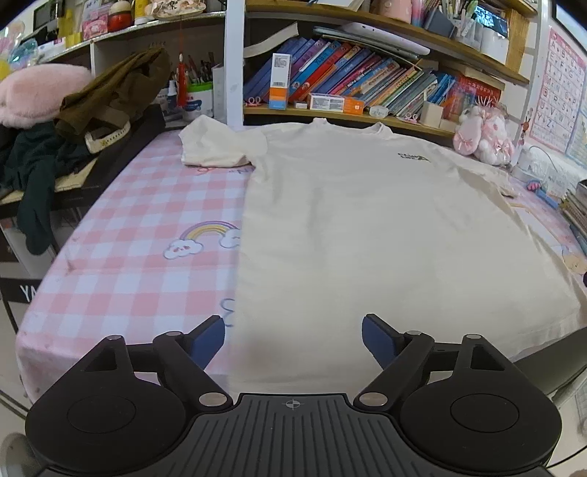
The camera is separated from the surface at (462, 189) by 17.5 inches.
Between the surface at (240, 365) and the surface at (401, 133), the one that lies farther from the camera is the surface at (401, 133).
The surface at (140, 53) sits 15.6 inches from the camera.
Between the surface at (176, 127) and the surface at (97, 275), the one lying at greater depth is the surface at (176, 127).
Measured from the camera, the surface at (257, 331) is 8.1 inches away.
From the surface at (97, 275) to the surface at (140, 53) it is 19.4 inches.
The direct distance between the surface at (462, 189) and the surface at (257, 331) works out to 18.3 inches.
